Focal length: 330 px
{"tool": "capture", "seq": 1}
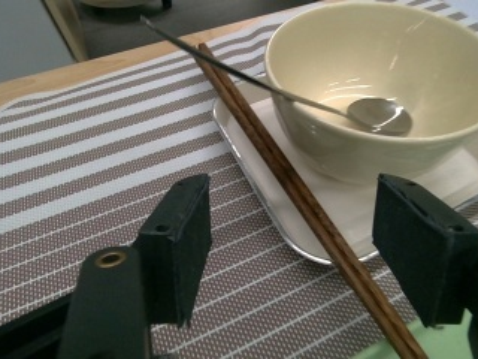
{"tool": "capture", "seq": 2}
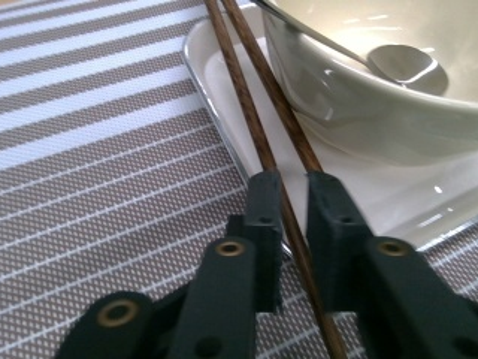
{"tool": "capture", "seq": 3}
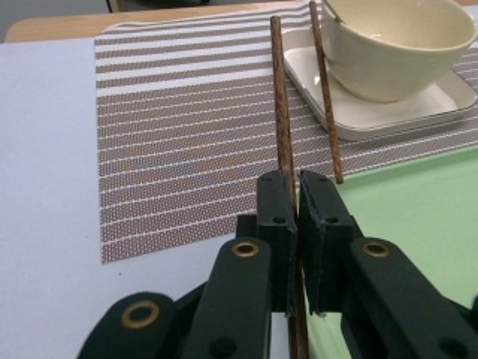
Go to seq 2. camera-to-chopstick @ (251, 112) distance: 153 millimeters
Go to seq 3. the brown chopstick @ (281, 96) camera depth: 159 millimeters
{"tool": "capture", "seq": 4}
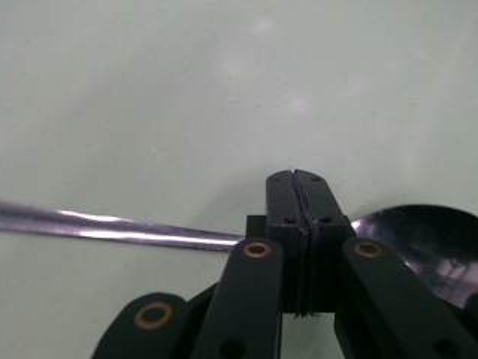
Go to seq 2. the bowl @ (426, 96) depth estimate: 82 millimeters
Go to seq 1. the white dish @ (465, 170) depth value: 195 millimeters
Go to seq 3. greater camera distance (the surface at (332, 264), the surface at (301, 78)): the surface at (301, 78)
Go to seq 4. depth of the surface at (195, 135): 127 millimeters
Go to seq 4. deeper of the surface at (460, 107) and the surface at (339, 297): the surface at (460, 107)
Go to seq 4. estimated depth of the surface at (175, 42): 143 millimeters
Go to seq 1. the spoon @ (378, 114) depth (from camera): 209 millimeters
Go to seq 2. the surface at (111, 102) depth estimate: 170 millimeters
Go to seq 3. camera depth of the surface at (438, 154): 225 millimeters
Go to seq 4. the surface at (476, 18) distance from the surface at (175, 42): 141 millimeters
